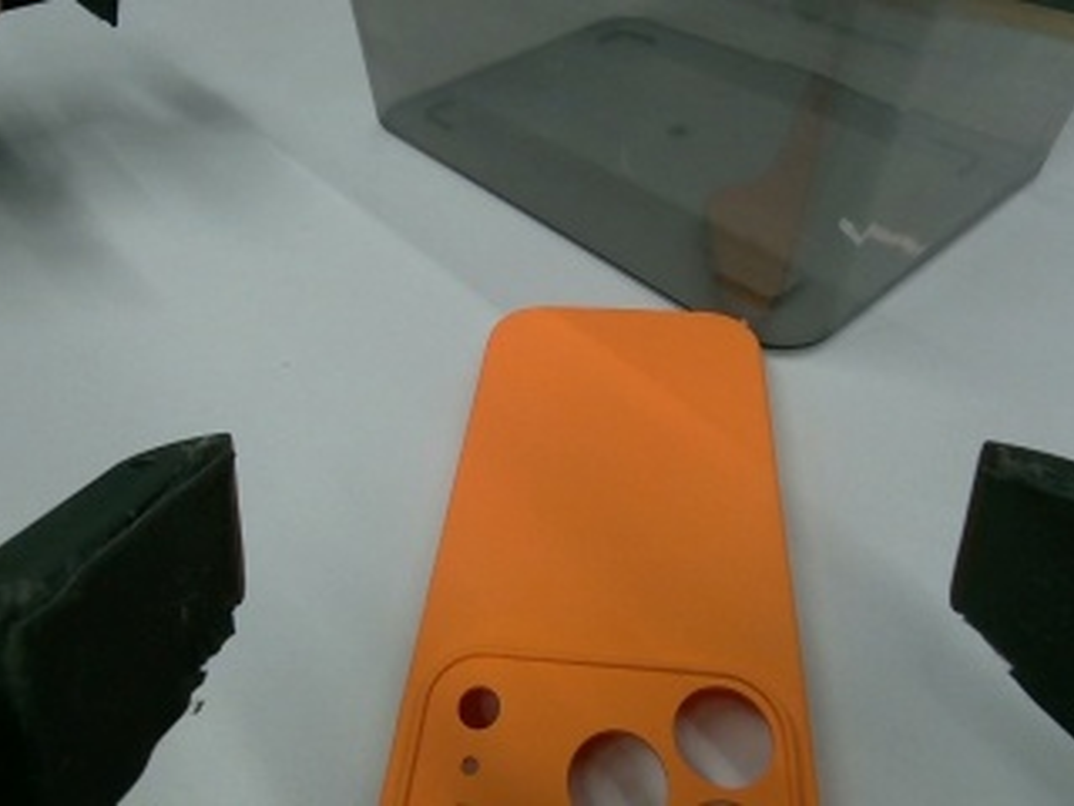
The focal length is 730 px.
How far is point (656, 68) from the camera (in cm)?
18.1
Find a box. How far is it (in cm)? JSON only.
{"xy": [763, 142], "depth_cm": 17.1}
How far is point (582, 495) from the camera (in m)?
0.166
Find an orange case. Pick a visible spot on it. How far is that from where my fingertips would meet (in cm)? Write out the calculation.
Where the fingertips would meet: at (580, 445), depth ≈ 11.2 cm
Orange case: at (609, 606), depth ≈ 14.7 cm
Forward = object depth − fingertip depth = 14.7 − 11.2 = 3.5 cm
Right of the fingertips ≈ 0.9 cm
Down from the fingertips ≈ 3.4 cm
Total distance = √(forward² + right² + down²) = √(3.5² + 0.9² + 3.4²) = 5.0 cm
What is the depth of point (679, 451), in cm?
17.3
